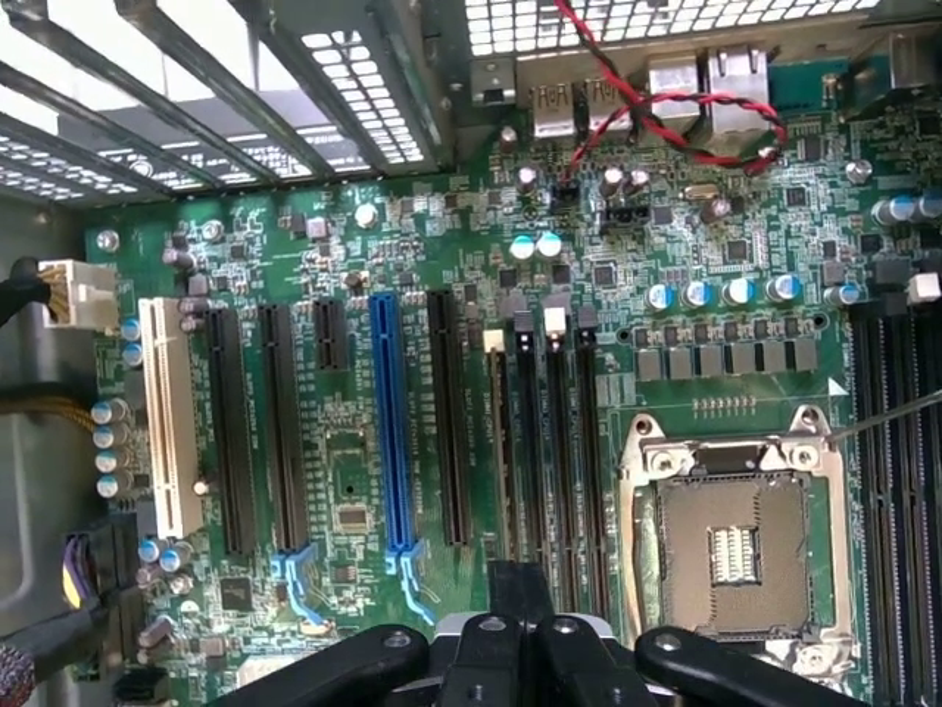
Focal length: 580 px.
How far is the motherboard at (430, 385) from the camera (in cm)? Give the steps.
Physical size ≈ 27.7 cm
Edges: (99, 388), (857, 382)
Apparent size = √((857 - 99)² + (388 - 382)²) = 758 px
Distance from the camera = focal length · physical size / apparent size = 580 · 27.7 / 758 = 21.2 cm
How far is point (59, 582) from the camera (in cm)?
20.4
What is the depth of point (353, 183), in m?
0.21
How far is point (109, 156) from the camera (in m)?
0.17
